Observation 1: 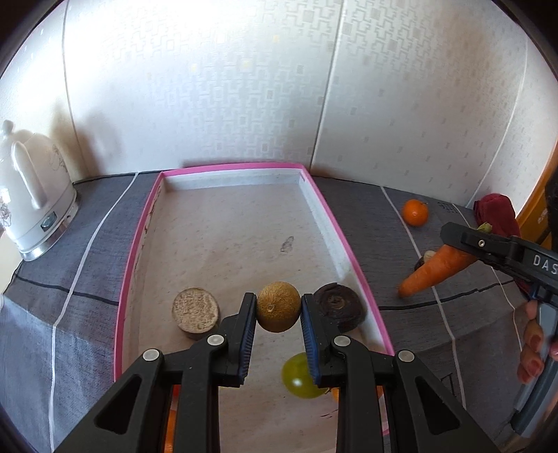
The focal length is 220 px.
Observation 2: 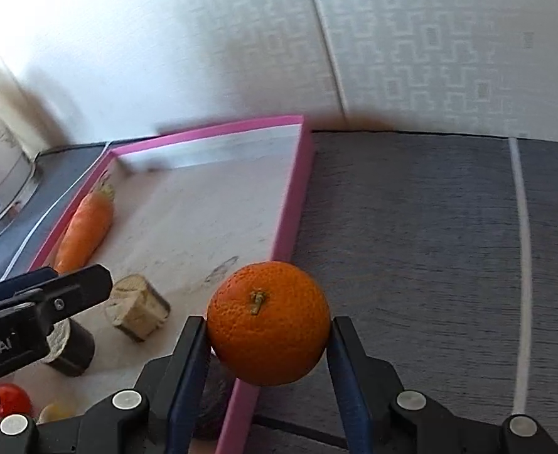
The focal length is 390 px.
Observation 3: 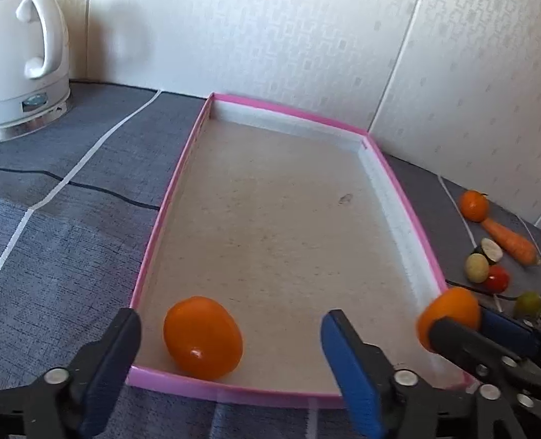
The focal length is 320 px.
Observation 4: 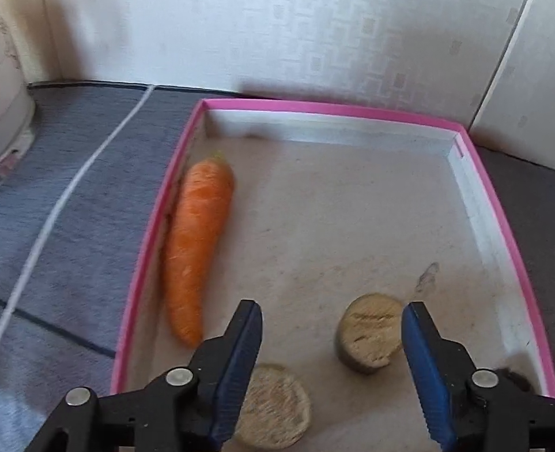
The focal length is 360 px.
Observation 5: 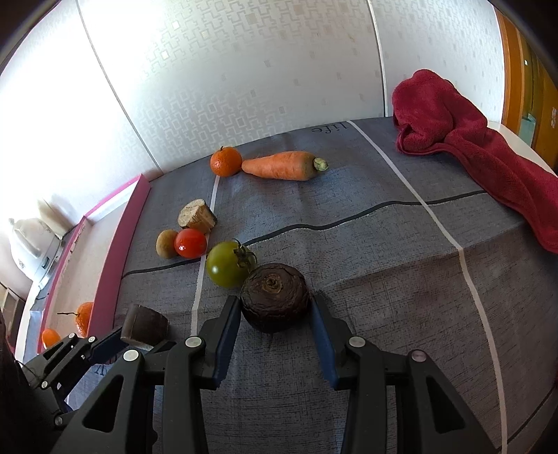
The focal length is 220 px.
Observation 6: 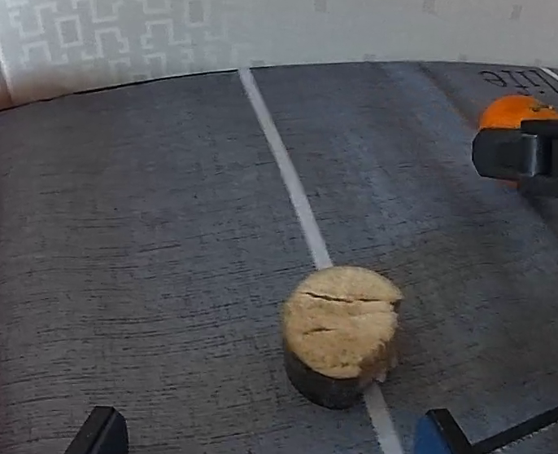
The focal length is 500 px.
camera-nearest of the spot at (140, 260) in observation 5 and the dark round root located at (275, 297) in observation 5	The dark round root located at (275, 297) in observation 5
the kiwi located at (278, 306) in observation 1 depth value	4.2 inches
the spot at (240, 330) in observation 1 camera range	3.3 inches
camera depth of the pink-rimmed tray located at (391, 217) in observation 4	8.1 inches
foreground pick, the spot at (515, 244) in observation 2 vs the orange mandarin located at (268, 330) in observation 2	The orange mandarin located at (268, 330) in observation 2
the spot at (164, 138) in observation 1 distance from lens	9.5 inches
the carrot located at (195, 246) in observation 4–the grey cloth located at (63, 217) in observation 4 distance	4.1 inches
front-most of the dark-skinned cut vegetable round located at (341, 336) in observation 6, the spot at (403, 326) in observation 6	The dark-skinned cut vegetable round located at (341, 336) in observation 6
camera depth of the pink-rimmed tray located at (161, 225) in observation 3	7.0 inches
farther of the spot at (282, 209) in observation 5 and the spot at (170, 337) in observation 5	The spot at (282, 209) in observation 5
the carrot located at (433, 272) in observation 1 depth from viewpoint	5.6 inches
